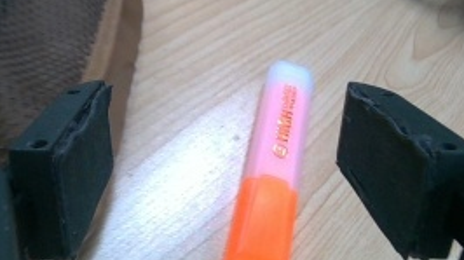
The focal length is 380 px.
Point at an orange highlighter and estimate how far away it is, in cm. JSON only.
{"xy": [260, 239], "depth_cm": 14.3}
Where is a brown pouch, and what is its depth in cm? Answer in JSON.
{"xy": [2, 23], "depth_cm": 14.6}
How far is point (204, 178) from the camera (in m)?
0.173
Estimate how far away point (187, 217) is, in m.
0.160
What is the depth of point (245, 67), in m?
0.225
